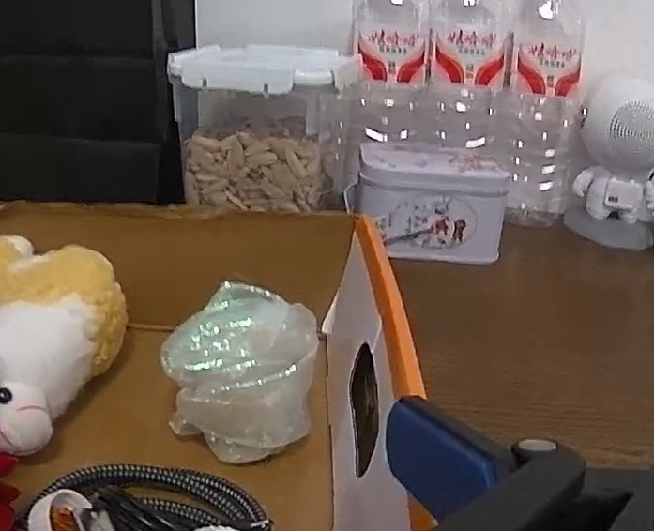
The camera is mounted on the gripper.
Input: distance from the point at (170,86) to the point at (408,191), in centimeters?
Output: Approx. 18.4cm
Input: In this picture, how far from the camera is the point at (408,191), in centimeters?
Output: Approx. 46.6cm
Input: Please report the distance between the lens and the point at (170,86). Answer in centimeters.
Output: Approx. 47.9cm
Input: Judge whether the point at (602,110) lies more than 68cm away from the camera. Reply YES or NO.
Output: NO
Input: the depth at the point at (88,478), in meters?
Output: Approx. 0.232m
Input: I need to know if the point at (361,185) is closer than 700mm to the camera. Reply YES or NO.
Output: YES
